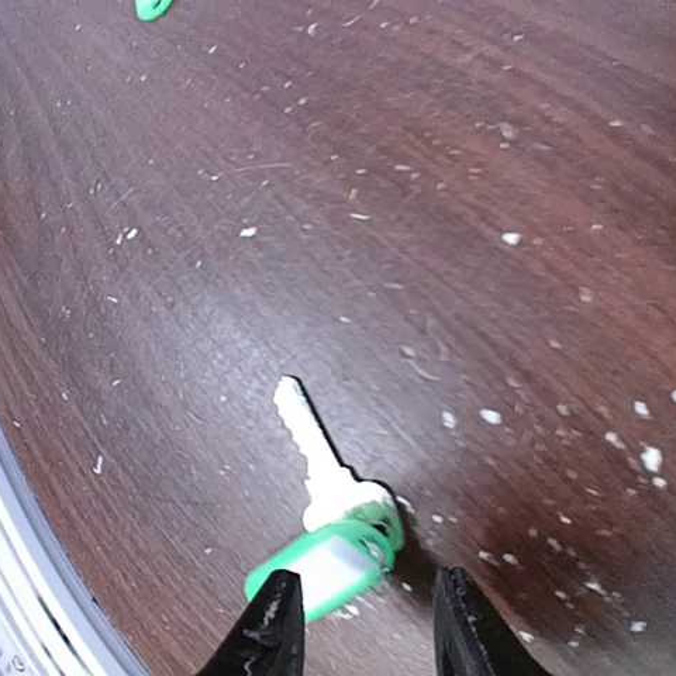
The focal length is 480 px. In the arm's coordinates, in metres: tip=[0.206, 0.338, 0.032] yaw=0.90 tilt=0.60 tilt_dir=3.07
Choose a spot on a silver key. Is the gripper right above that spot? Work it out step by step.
Silver key: at (335, 492)
Where the gripper would land: (384, 572)
Offset right in the picture ≈ -0.017 m
Offset up in the picture ≈ 0.016 m
Picture right, in the arm's axes = (cos(yaw), sin(yaw)) = (cos(0.90), sin(0.90)) = (0.622, 0.783)
Picture up, in the arm's axes = (-sin(yaw), cos(yaw)) = (-0.783, 0.622)
Move = offset right × picture right + offset up × picture up = -0.017 × (0.622, 0.783) + 0.016 × (-0.783, 0.622) = (-0.023, -0.003) m
New position = tip + move = (0.206, 0.338) + (-0.023, -0.003) = (0.183, 0.335) m
Distance to move = √((-0.023)² + (-0.003)²) = 0.023 m
Lined up (within 0.02 m)? 0.023 ≥ 0.02, so no
